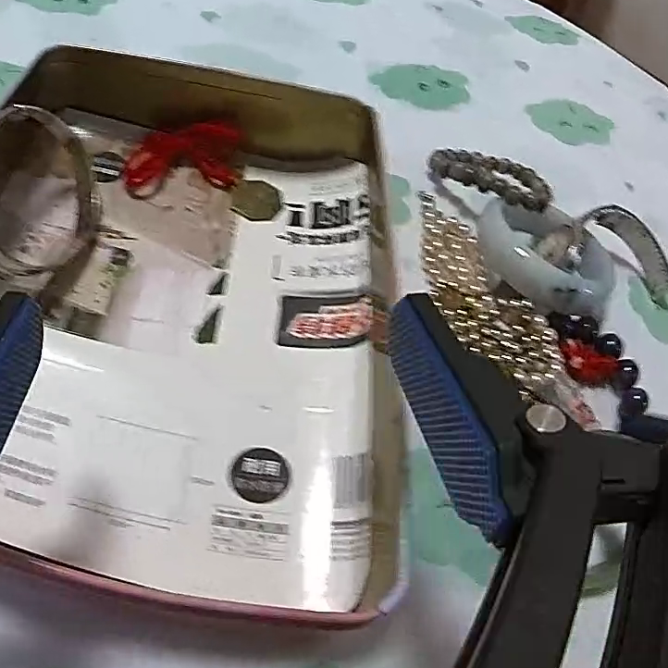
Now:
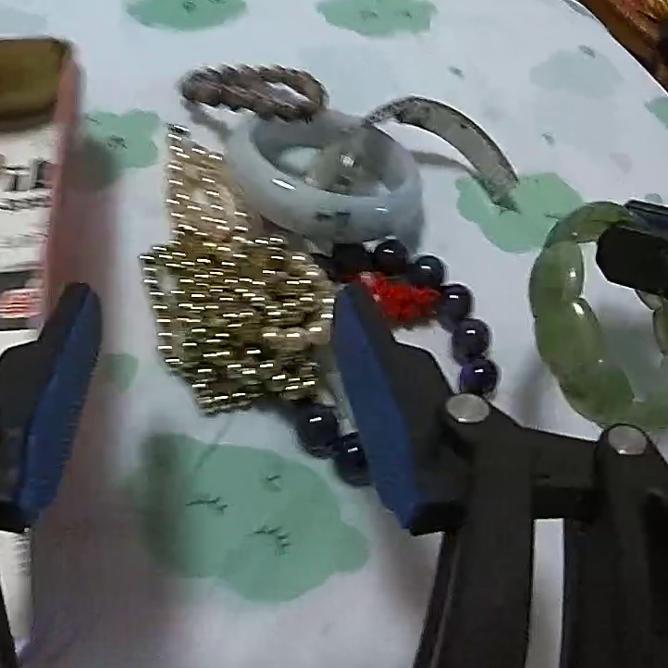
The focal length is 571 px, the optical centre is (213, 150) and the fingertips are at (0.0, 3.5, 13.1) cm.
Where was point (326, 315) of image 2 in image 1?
[556, 367]
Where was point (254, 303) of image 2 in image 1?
[509, 349]
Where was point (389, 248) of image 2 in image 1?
[586, 323]
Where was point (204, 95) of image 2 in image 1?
[453, 172]
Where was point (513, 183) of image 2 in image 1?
out of view
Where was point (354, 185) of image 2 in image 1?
[576, 269]
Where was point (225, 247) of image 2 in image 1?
[479, 303]
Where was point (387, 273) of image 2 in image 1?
[584, 342]
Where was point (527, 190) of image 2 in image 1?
out of view
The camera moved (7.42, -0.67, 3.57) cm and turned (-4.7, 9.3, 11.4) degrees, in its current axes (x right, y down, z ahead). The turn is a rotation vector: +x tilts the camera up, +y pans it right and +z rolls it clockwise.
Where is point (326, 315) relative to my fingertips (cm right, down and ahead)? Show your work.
In image 1: (556, 367)
Lens distortion: too large to triangulate
Depth by eye ≈ 15.7 cm
Right of the camera ≈ 3.3 cm
Down from the camera ≈ 4.8 cm
Offset = (right, down, depth) - fingertips = (3.3, 4.8, 15.7) - (0.0, 3.5, 13.1) = (3.3, 1.3, 2.6) cm
Is that point where the fingertips would close? no
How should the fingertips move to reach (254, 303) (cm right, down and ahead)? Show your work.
In image 1: (509, 349)
Lens distortion: too large to triangulate
Depth by eye ≈ 15.6 cm
Right of the camera = (x - centre x) * depth / focal length = (254 - 213) * 15.6 / 571 = 1.1 cm
Down from the camera = (y - centre y) * depth / focal length = (303 - 150) * 15.6 / 571 = 4.2 cm
Offset = (right, down, depth) - fingertips = (1.1, 4.2, 15.6) - (0.0, 3.5, 13.1) = (1.1, 0.7, 2.5) cm
Is that point where the fingertips would close? no
